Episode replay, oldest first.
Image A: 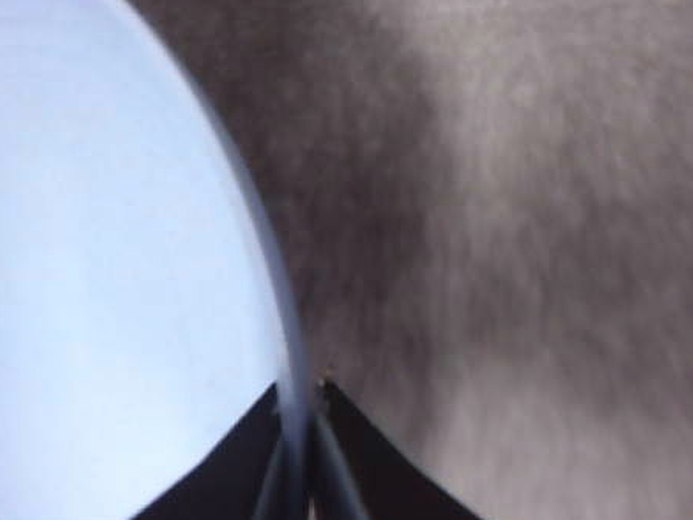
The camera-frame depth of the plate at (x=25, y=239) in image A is 7.1 inches.
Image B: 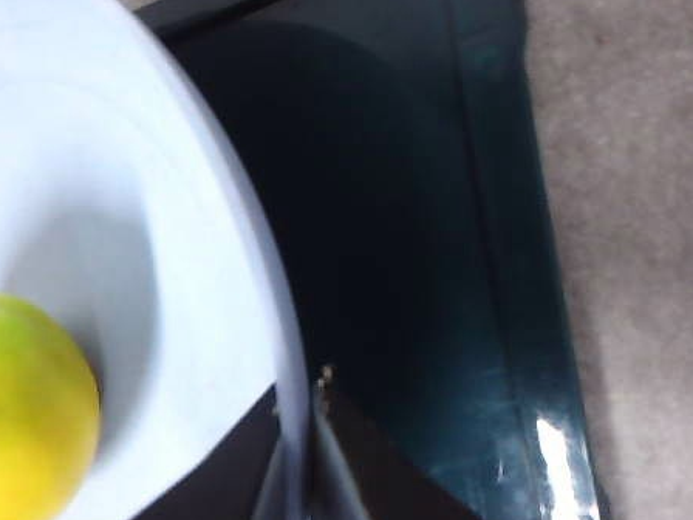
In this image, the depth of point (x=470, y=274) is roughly 6.0 inches.
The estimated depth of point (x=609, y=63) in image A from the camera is 5.4 inches.
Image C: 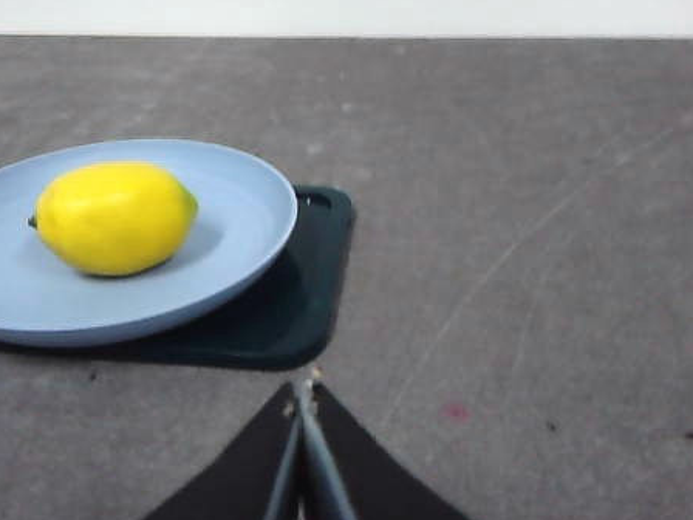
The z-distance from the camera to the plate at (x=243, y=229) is 15.2 inches.
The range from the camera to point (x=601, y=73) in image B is 5.5 inches.
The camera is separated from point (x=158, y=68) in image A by 5.6 inches.
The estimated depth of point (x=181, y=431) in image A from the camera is 6.2 inches.
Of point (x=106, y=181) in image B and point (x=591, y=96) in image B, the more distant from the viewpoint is point (x=106, y=181) in image B.
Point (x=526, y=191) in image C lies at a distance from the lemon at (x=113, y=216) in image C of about 10.2 inches.
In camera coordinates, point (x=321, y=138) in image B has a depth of 6.4 inches.
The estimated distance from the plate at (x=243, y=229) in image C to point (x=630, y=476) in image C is 8.8 inches.
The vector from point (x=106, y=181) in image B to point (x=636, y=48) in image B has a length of 4.6 inches.
